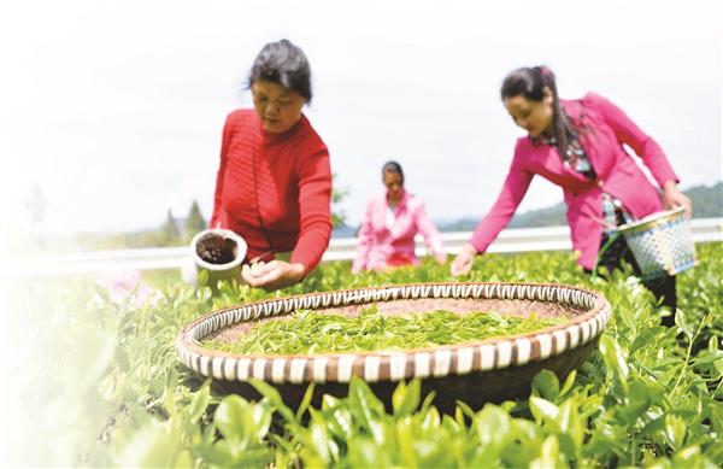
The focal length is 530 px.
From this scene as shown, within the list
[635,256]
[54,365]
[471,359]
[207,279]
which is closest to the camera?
[471,359]

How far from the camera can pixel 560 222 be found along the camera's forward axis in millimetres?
16109

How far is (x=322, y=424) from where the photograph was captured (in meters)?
0.69

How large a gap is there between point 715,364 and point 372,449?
855mm

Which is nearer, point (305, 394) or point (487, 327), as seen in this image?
point (305, 394)

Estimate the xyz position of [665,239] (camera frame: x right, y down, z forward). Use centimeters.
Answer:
(148, 2, 257)

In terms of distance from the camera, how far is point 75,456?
70 cm

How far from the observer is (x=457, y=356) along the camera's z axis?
27.2 inches

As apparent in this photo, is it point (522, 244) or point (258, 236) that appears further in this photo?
point (522, 244)

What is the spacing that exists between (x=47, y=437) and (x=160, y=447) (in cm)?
18

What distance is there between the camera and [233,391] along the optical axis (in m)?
0.79

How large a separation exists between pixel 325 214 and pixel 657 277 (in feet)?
6.20

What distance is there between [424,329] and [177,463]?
577 mm

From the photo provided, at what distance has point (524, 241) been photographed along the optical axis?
8055 millimetres

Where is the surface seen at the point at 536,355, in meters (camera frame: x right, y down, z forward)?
(0.24, 0.17, 0.74)

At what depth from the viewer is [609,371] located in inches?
40.3

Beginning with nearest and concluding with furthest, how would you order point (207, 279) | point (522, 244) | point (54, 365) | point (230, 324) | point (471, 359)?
point (471, 359) < point (54, 365) < point (230, 324) < point (207, 279) < point (522, 244)

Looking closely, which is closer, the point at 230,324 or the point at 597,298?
the point at 597,298

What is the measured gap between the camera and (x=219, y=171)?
289 centimetres

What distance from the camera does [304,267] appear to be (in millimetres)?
1999

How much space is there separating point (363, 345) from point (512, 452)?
0.34 metres

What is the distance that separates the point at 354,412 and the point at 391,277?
1938 millimetres

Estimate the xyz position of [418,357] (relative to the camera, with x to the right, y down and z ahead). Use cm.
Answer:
(7, 16, 69)
